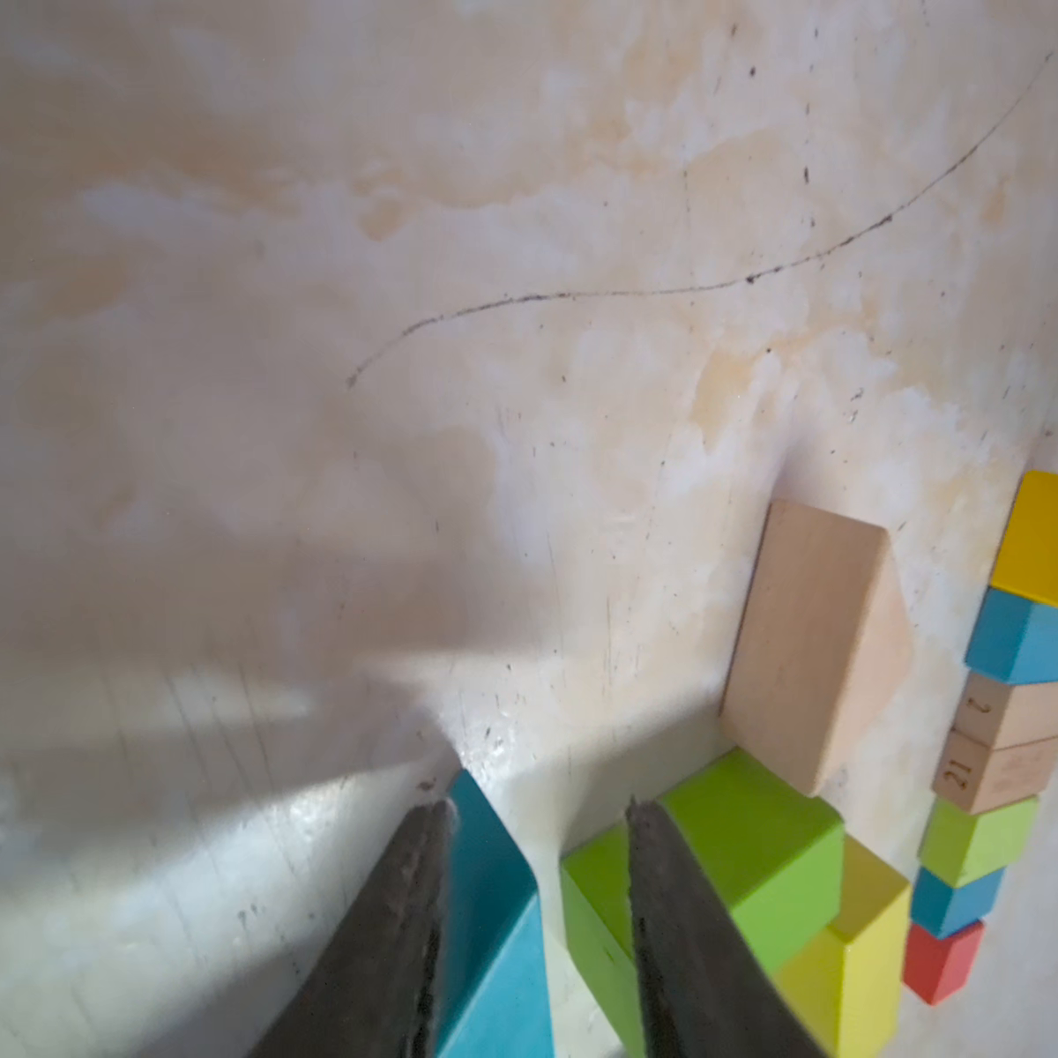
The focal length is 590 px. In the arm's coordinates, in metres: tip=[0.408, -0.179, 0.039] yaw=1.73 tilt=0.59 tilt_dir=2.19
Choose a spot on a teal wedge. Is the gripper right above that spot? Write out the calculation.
Teal wedge: at (493, 914)
Where the gripper would land: (494, 797)
Error right in the picture ~ -0.007 m
Error up in the picture ~ -0.009 m
Picture right, in the arm's axes = (cos(yaw), sin(yaw)) = (cos(1.73), sin(1.73)) = (-0.159, 0.987)
Picture up, in the arm's axes = (-sin(yaw), cos(yaw)) = (-0.987, -0.159)
Move = error right * picture right + error up * picture up = -0.007 * (-0.159, 0.987) + (-0.009) * (-0.987, -0.159) = (0.010, -0.005) m
New position = tip + move = (0.408, -0.179) + (0.010, -0.005) = (0.418, -0.184) m
Distance to move = sqrt(0.010**2 + (-0.005)**2) = 0.011 m
Lined up (within 0.02 m)? 0.011 < 0.02, so yes
